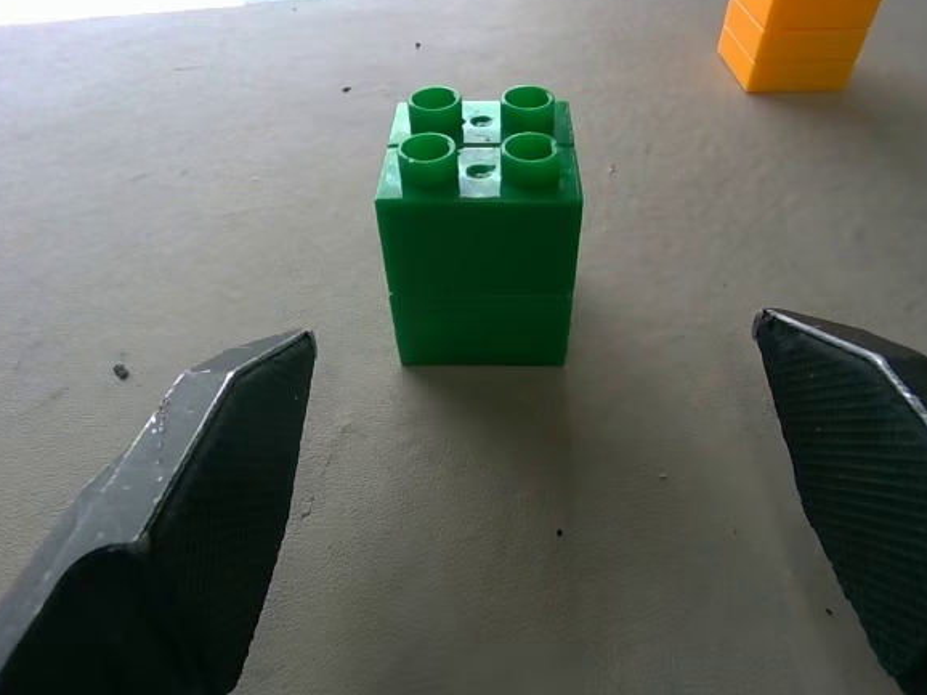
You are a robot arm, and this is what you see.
Question: Give me the longest visible dimension of the green cube at <480, 230>. Reply in plain English.
Answer: Maybe 5.0 cm.

Question: Hey, how wide's the green cube at <480, 230>? Reply in plain English.
Answer: 3.3 cm, roughly.

